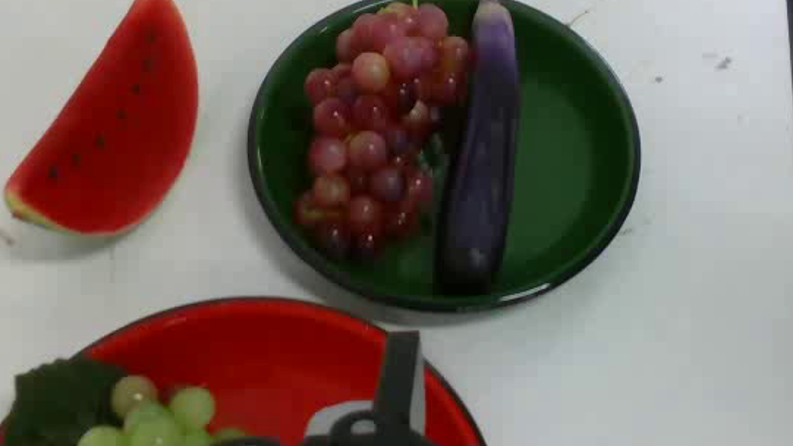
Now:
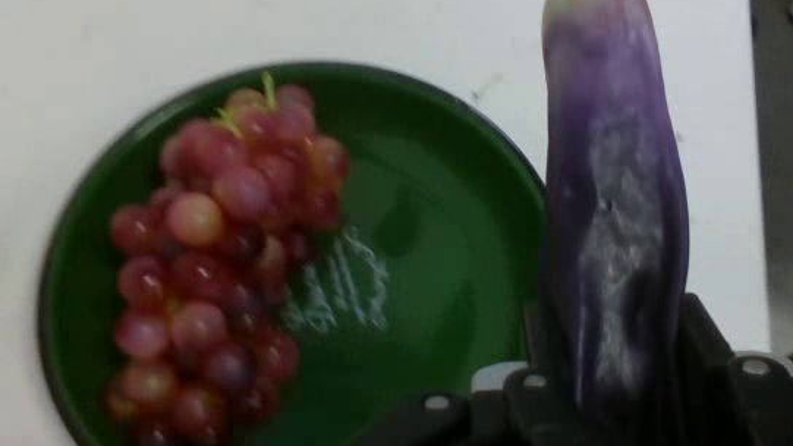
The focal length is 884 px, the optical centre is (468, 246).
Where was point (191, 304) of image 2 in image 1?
[364, 132]
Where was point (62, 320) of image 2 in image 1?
[264, 153]
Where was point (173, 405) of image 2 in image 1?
[348, 207]
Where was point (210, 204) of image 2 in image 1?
[382, 59]
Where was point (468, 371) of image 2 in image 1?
[561, 217]
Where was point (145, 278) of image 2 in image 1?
[333, 112]
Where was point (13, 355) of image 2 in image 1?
[220, 186]
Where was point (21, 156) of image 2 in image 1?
[224, 54]
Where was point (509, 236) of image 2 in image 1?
[594, 123]
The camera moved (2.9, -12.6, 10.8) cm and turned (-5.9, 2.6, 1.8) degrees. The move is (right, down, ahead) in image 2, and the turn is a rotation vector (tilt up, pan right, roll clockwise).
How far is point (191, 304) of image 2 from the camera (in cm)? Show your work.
In image 1: (364, 132)
Lens distortion: small
Without the rotation = (364, 132) rotated by (5.9, -2.6, -1.8) degrees = (316, 41)
Disparity in y = 41 - 304 = -263 px
Pixels from centre = 41 - 246 = -205 px
Depth = (focal length · move down - pixels from centre · move ahead) / disparity = (884 · (-12.6) - (-205) · 10.8) / (-263) = (-11138.4 - (-2214)) / (-263) = -8924.4 / (-263) = 33.9 cm
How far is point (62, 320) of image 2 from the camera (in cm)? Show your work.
In image 1: (264, 153)
Lens distortion: small
Without the rotation = (264, 153) rotated by (5.9, -2.6, -1.8) degrees = (213, 65)
Disparity in y = 65 - 320 = -255 px
Pixels from centre = 65 - 246 = -181 px
Depth = (focal length · move down - pixels from centre · move ahead) / disparity = (884 · (-12.6) - (-181) · 10.8) / (-255) = (-11138.4 - (-1954.8)) / (-255) = -9183.6 / (-255) = 36.0 cm
